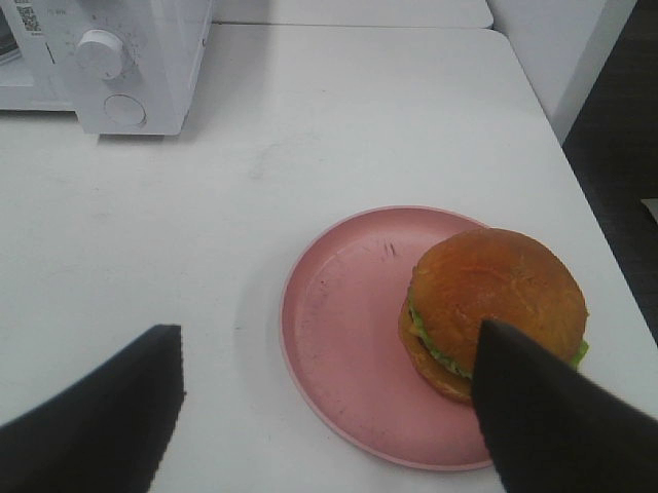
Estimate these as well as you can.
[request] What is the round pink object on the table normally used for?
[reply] It is a plate, normally used for serving or holding food.
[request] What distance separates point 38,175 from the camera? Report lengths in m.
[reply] Its depth is about 0.490 meters.
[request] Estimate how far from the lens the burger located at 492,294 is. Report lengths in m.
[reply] It's about 0.305 meters away.
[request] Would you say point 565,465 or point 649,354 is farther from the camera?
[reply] The more distant is point 649,354.
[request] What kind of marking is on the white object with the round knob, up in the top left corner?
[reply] A black-and-white square code
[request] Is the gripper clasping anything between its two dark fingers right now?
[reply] No, nothing is clasped
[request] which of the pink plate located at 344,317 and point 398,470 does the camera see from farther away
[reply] the pink plate located at 344,317
